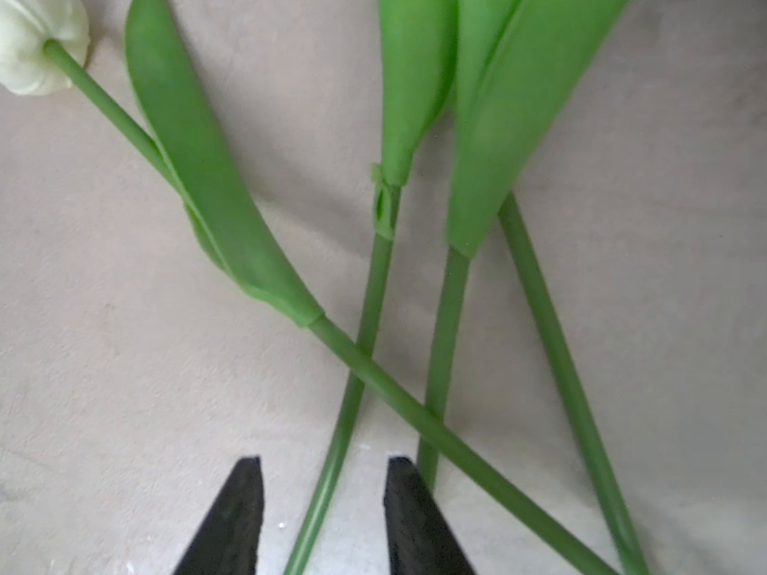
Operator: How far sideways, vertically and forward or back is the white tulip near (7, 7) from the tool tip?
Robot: Left by 89 millimeters, up by 82 millimeters, forward by 83 millimeters
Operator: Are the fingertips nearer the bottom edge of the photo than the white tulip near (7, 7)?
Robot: Yes
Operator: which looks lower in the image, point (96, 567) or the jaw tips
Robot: Point (96, 567)
